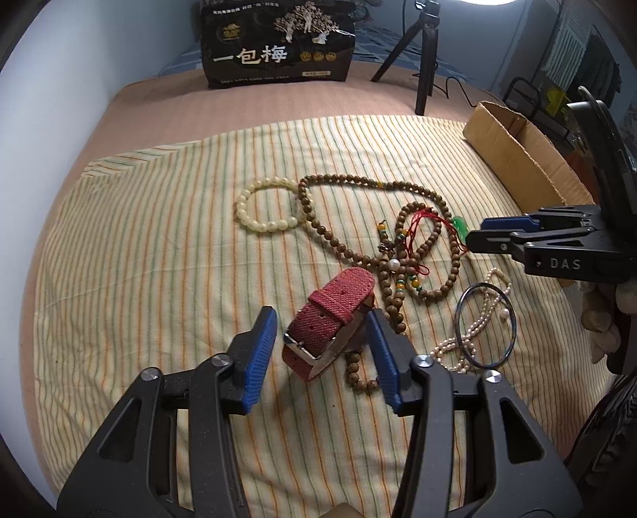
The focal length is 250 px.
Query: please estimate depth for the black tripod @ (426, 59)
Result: 10.1in
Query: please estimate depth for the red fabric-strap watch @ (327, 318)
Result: 3.9in
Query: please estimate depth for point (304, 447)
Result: 4.3in
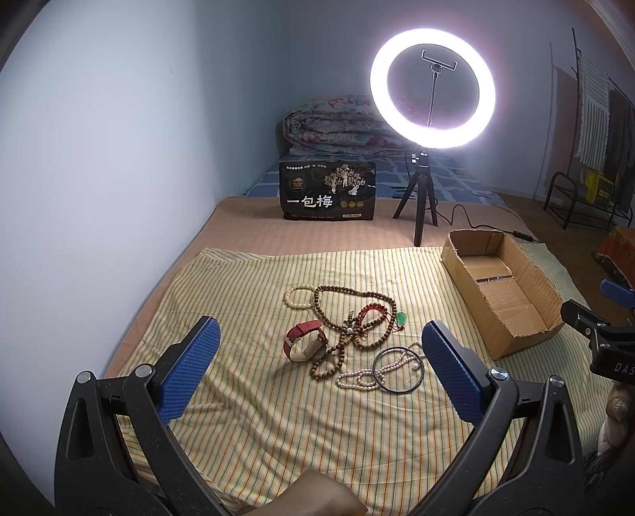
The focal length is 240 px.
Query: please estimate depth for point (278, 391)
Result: 10.6in
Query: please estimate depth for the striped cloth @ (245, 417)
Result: 9.2in
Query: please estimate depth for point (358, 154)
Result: 47.6in
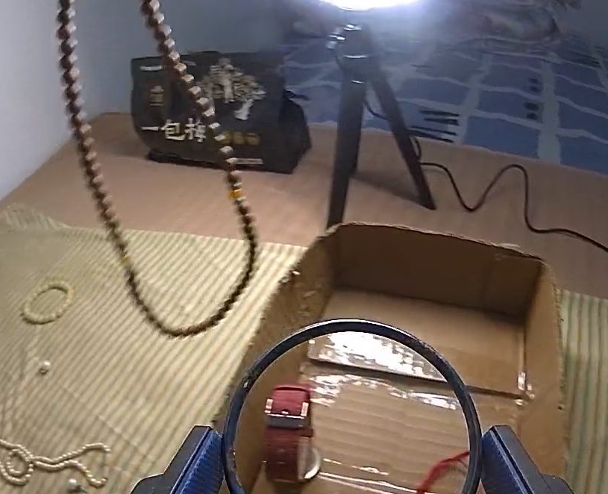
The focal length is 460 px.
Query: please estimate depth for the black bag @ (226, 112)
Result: 21.0in
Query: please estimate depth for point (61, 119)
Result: 27.7in
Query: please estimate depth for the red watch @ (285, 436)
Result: 8.6in
